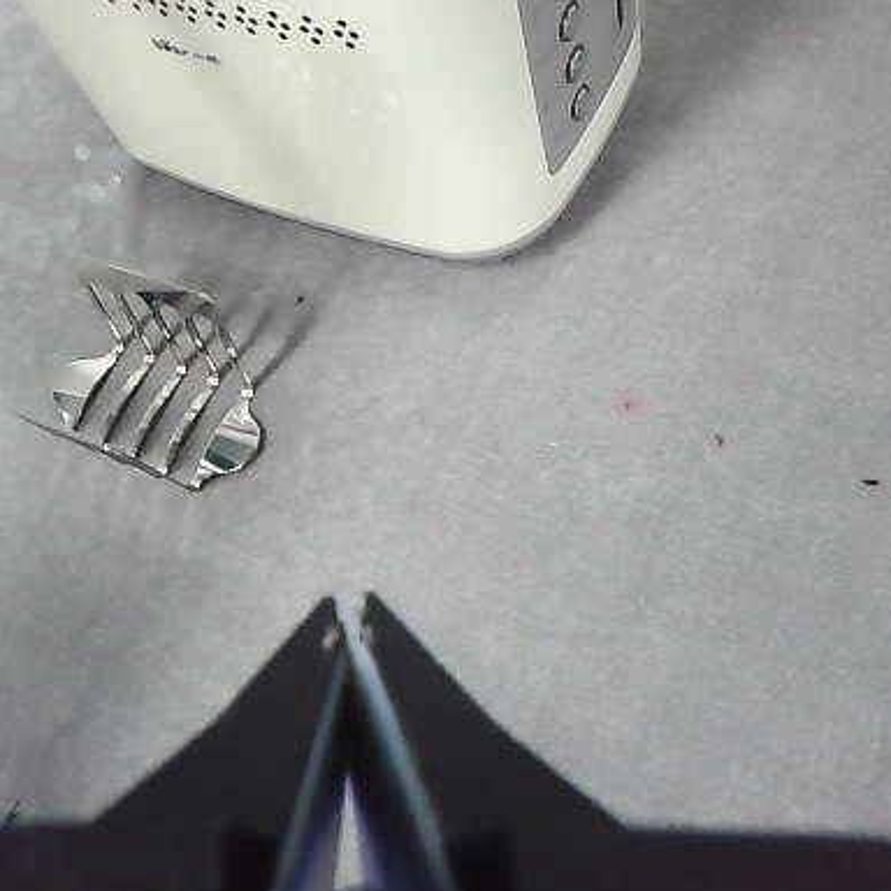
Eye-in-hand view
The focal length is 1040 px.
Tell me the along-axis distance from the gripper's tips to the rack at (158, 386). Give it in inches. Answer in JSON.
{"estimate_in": 14.3}
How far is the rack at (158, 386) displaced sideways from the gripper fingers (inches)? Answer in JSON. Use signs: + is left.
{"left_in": 3.6}
